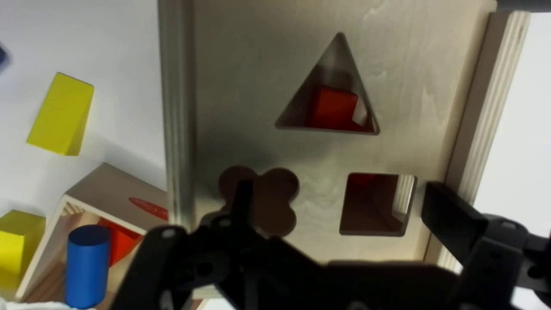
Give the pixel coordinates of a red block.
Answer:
(333,107)

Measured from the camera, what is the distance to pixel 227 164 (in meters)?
0.137

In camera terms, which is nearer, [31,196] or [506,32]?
[506,32]

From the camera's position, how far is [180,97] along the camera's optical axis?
12.1cm

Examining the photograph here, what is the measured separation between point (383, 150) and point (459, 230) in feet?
0.144

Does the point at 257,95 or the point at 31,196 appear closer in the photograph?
the point at 257,95

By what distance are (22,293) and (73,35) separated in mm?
196

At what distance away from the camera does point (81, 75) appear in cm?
24.5

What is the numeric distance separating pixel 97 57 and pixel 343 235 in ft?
0.730

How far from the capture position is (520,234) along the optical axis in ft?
0.361

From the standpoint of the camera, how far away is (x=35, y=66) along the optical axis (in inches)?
9.51

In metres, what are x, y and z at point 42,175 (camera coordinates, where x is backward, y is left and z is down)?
(-0.270, 0.201, 0.016)

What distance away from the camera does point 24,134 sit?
25.8cm

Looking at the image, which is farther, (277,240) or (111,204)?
(111,204)

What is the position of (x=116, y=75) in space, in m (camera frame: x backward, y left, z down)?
(-0.246, 0.126, -0.063)

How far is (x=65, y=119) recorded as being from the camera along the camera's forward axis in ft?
0.797

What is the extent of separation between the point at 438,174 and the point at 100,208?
8.32 inches

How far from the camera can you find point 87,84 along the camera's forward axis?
0.247 meters
